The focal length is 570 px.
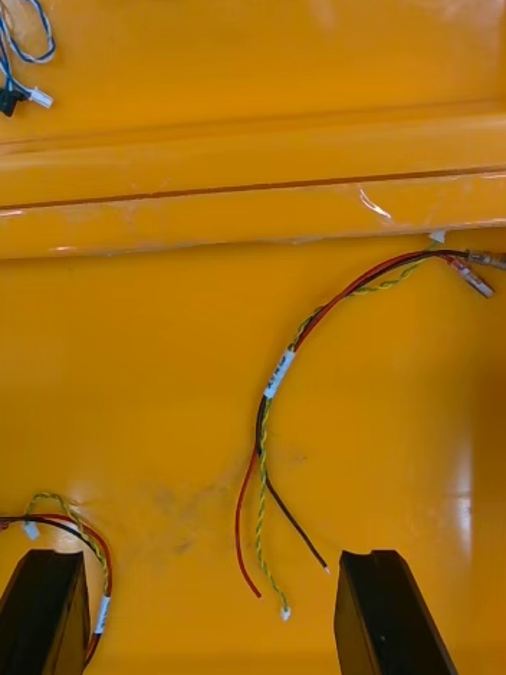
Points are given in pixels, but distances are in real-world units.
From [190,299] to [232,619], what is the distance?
0.562ft

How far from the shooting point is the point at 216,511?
278 mm

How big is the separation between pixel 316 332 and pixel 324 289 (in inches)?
0.76

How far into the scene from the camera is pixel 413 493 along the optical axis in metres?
0.277

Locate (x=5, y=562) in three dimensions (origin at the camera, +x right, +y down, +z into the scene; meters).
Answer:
(-0.125, 0.113, 0.285)

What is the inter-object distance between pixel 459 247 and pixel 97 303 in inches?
6.05

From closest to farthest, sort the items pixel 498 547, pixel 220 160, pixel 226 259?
pixel 220 160 → pixel 226 259 → pixel 498 547

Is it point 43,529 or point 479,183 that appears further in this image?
point 43,529

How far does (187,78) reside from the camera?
210 millimetres

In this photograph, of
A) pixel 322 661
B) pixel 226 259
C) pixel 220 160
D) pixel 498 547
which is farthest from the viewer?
pixel 322 661

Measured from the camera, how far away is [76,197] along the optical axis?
0.163 meters

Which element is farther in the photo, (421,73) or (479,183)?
(421,73)

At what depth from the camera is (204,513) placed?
0.278 metres

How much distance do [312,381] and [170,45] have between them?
0.495ft

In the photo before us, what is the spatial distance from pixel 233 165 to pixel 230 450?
146mm

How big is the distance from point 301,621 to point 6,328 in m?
0.207

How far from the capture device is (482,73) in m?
0.214

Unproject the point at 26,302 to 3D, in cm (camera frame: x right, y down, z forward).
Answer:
(-9.8, -1.5, 23.9)

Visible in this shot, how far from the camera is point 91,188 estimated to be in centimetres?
16.2

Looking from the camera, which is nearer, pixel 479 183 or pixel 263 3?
pixel 479 183

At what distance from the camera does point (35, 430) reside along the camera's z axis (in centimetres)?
26.0

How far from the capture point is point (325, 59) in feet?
0.688

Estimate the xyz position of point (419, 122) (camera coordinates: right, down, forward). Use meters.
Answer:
(0.047, -0.061, 0.160)
